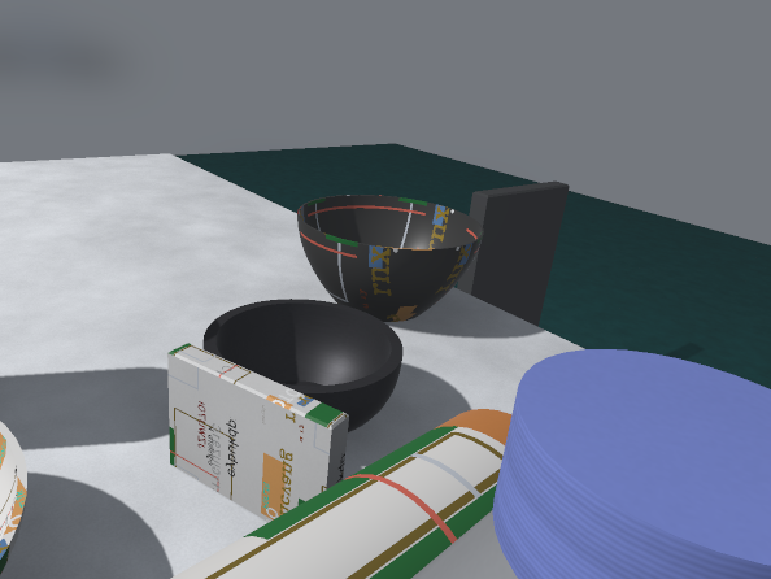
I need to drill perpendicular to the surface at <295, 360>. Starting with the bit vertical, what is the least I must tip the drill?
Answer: 48°.
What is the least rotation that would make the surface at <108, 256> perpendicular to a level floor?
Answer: 90°.
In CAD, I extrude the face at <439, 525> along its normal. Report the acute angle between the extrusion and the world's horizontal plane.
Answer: 71°.
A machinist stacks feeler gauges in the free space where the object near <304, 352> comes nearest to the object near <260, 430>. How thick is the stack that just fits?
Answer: 1.0 centimetres.
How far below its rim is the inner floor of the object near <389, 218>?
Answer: 4.9 centimetres.
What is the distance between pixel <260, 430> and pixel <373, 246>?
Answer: 14.2 centimetres.
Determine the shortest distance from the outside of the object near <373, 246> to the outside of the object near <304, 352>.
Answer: 3.7 centimetres.
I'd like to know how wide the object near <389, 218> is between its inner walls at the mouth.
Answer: 10.7 centimetres.
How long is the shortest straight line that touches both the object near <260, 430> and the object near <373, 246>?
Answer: 12.3 centimetres.
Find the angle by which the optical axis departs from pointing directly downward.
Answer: 68°.
